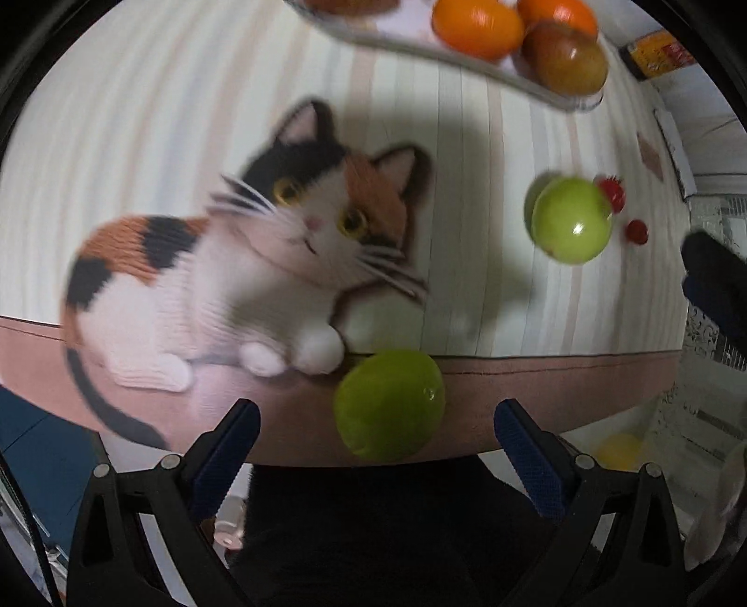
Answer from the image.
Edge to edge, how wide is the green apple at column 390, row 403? 54 mm
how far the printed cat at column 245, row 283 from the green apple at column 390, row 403 97 mm
